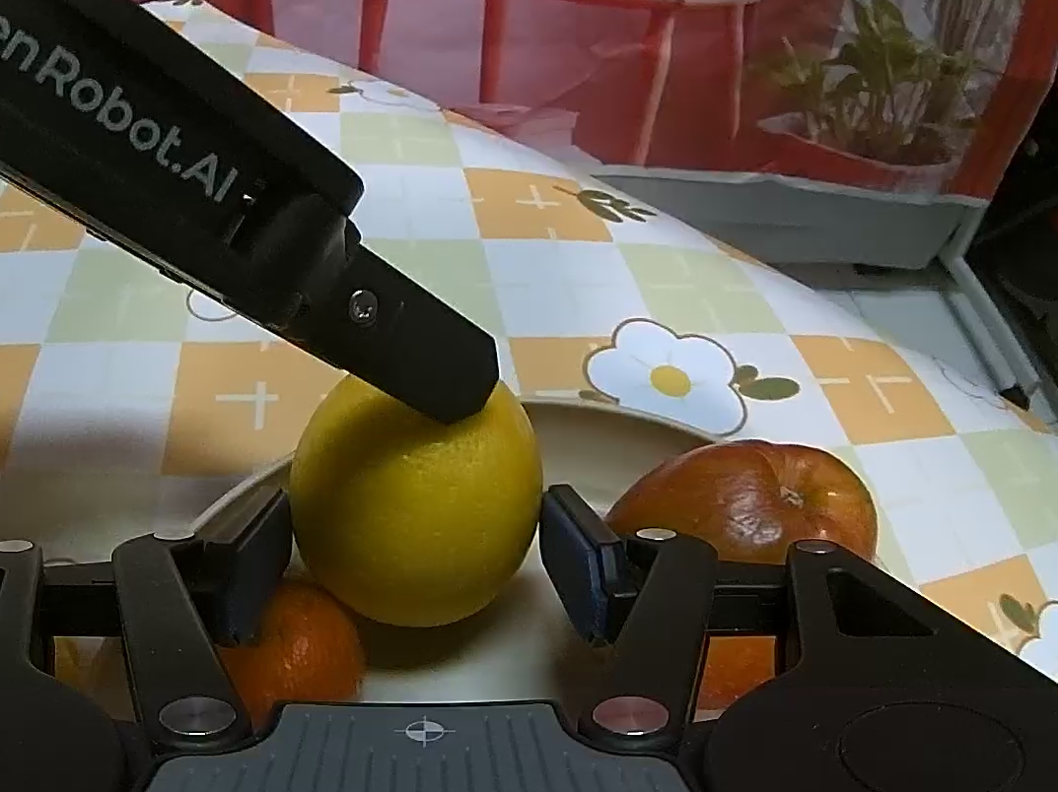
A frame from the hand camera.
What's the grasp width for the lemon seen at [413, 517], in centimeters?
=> Around 4.6 cm
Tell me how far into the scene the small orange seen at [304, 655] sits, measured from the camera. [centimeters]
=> Around 13.4 cm
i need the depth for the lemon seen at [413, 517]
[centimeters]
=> Around 12.3 cm
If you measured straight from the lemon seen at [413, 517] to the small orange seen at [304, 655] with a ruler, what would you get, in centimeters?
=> Around 4.0 cm
